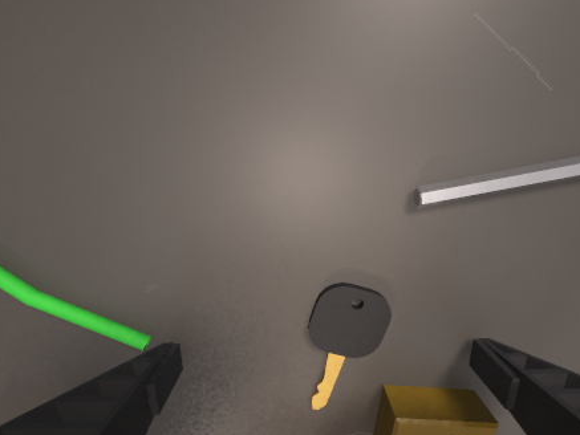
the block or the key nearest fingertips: the key
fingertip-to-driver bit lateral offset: right by 57 mm
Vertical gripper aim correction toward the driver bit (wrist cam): up
